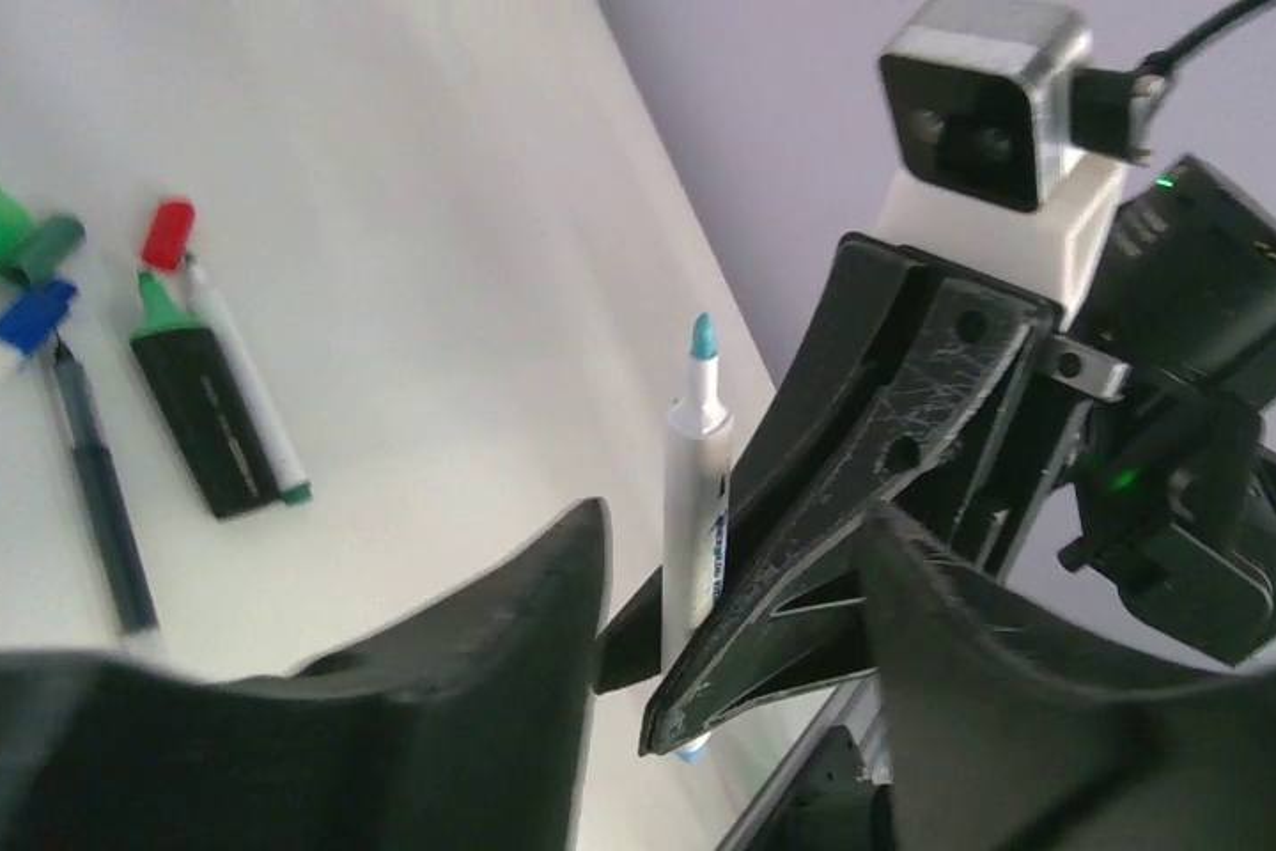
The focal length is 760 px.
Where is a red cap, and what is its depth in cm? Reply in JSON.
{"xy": [172, 222], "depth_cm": 30.0}
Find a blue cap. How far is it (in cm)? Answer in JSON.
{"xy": [32, 318], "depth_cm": 24.8}
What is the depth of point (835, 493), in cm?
17.0
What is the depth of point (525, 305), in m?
0.465
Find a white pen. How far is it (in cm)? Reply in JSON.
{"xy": [693, 530], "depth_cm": 14.7}
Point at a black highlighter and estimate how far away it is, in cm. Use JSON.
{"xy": [183, 364], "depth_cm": 27.7}
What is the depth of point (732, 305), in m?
0.702
